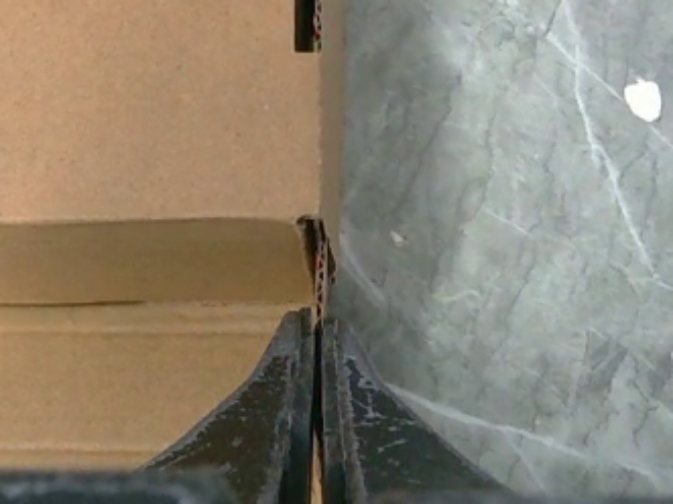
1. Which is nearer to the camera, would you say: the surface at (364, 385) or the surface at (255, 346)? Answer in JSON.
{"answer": "surface at (364, 385)"}
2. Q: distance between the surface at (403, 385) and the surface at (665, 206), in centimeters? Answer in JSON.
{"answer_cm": 7.3}
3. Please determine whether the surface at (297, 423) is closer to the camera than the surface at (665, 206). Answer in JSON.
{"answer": true}
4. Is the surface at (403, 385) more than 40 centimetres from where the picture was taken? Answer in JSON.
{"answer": false}
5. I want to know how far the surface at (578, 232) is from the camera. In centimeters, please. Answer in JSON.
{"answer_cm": 18.2}
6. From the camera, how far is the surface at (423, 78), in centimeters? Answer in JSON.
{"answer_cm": 19.4}
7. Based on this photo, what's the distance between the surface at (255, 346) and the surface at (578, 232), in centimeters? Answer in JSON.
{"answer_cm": 7.8}
